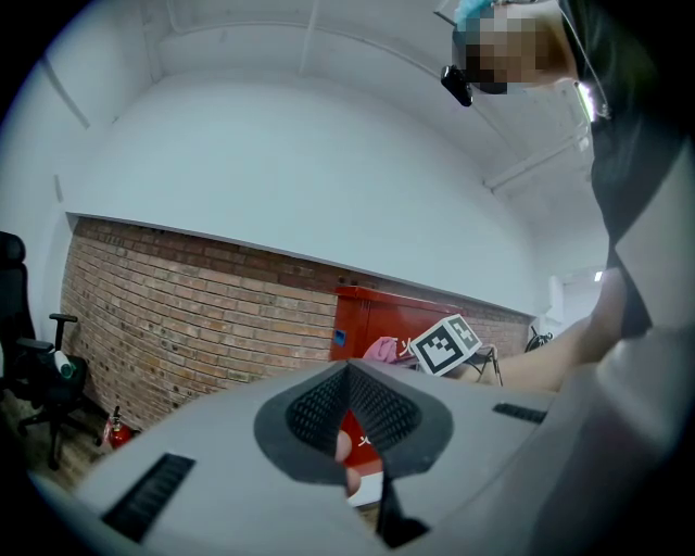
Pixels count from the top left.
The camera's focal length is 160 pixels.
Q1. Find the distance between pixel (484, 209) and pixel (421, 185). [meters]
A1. Approximately 0.922m

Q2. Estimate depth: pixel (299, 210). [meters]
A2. Approximately 0.733m

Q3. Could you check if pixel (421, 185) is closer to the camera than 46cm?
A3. No

